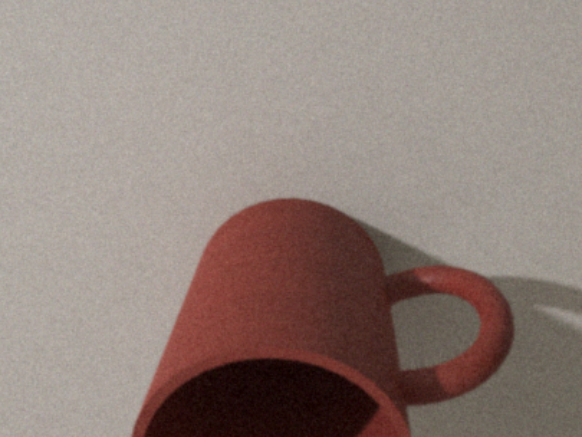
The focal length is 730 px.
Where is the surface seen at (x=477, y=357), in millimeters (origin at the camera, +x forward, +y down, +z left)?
(191, 37, -51)

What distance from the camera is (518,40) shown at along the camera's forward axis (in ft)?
0.799

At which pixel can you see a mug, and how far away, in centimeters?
(293, 424), 25.4 centimeters

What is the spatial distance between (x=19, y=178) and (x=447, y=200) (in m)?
0.156

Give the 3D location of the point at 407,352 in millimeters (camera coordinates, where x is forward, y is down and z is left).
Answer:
(290, 55, -47)

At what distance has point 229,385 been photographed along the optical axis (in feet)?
0.865

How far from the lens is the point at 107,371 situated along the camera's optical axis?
300 mm

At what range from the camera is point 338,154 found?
0.858 feet

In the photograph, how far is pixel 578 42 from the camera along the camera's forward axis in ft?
0.796

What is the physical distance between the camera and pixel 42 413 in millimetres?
309

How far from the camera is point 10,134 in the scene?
0.870 ft

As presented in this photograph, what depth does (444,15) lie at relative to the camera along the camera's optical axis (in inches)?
9.53
